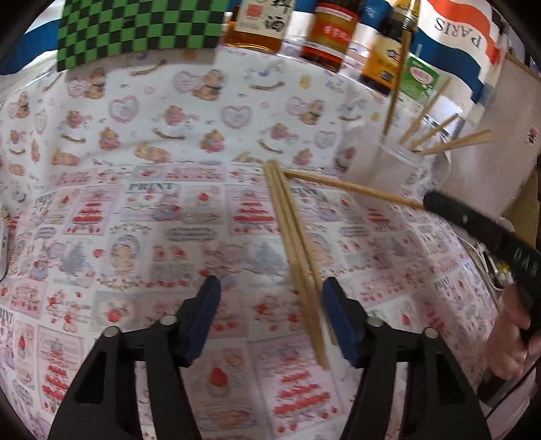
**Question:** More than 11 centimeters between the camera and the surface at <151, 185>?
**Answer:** yep

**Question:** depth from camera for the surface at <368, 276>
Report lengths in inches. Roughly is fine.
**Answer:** about 7 inches

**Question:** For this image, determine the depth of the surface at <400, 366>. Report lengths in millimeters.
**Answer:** about 125 millimeters

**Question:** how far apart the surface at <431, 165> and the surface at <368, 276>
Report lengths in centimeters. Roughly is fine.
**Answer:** about 41 centimeters

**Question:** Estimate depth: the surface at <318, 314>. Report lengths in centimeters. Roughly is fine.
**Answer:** about 15 centimeters

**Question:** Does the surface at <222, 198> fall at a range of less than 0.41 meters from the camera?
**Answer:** yep

